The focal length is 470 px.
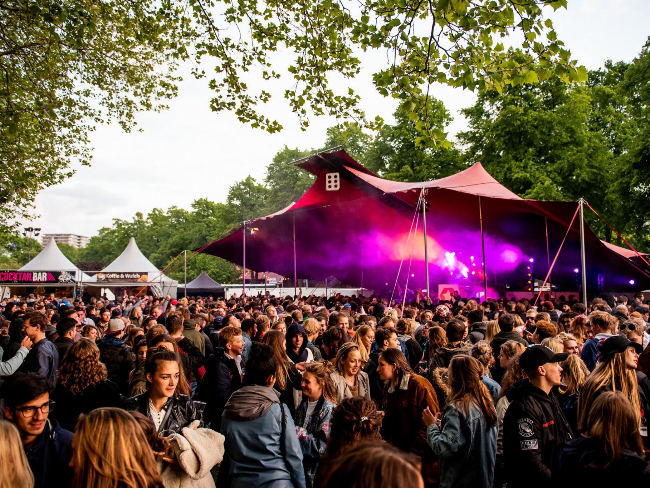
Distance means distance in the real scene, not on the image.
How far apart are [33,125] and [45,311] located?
4.19 m

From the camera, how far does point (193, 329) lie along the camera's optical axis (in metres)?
6.43

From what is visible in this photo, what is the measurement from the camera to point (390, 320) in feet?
20.3

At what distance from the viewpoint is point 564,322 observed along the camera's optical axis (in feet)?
21.7

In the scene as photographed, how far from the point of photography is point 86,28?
8187mm

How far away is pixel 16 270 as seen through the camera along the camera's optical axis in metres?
29.2

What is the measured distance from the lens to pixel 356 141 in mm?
40209

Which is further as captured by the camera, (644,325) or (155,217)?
(155,217)

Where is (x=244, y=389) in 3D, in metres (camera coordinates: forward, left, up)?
(2.87, 0.48, -0.88)

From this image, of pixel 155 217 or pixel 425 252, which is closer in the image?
pixel 425 252

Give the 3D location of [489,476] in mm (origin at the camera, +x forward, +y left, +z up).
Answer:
(2919, -1036, -1462)

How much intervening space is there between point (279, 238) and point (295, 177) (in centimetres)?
2263

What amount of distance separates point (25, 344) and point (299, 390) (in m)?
3.35

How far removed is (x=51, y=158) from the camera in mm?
13529

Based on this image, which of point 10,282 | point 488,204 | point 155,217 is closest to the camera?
point 488,204

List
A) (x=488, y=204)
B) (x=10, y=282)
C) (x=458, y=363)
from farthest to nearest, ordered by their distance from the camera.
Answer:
(x=10, y=282), (x=488, y=204), (x=458, y=363)

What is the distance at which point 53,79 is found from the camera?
774 cm

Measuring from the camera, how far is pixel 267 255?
2409 centimetres

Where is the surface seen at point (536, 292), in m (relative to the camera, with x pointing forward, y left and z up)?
(19.96, -9.11, -2.08)

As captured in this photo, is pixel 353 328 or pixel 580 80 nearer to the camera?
pixel 580 80

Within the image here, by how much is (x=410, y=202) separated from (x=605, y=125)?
1561cm

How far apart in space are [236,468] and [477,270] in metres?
21.4

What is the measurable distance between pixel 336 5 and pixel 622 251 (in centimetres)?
1726
